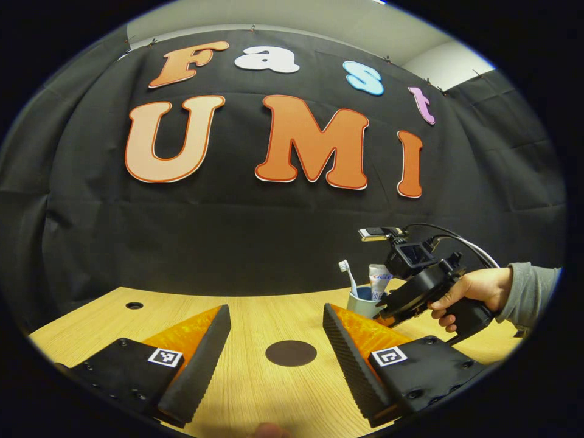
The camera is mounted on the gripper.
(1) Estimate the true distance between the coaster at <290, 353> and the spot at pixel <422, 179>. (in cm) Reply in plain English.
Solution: The straight-line distance between the coaster at <290, 353> and the spot at pixel <422, 179> is 92.3 cm.
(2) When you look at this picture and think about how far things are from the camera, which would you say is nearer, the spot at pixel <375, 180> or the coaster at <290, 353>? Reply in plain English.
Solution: Of the coaster at <290, 353> and the spot at pixel <375, 180>, the one nearer the lens is the coaster at <290, 353>.
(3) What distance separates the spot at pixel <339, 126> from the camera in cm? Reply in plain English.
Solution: In camera coordinates, the spot at pixel <339, 126> has a depth of 59.0 cm.
